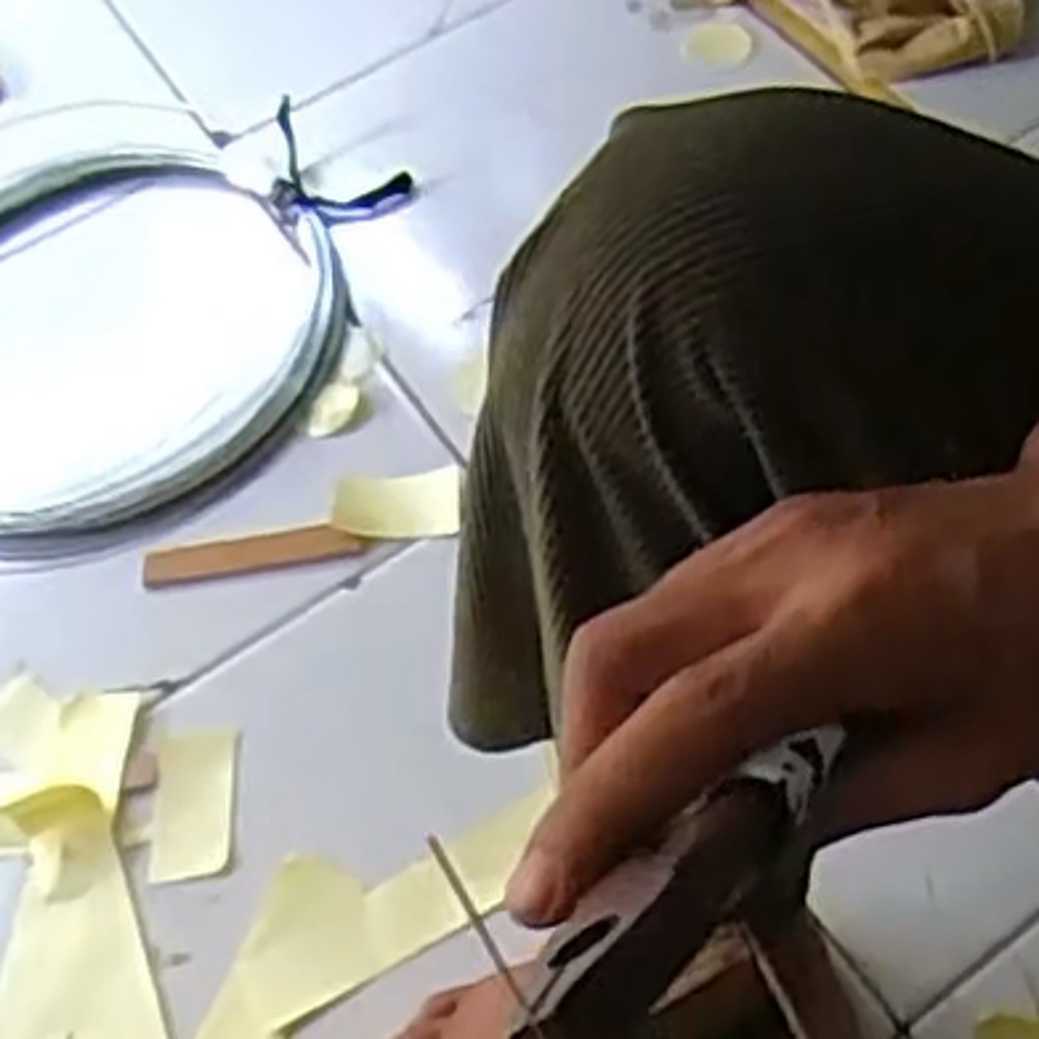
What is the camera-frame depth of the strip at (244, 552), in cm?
95.2
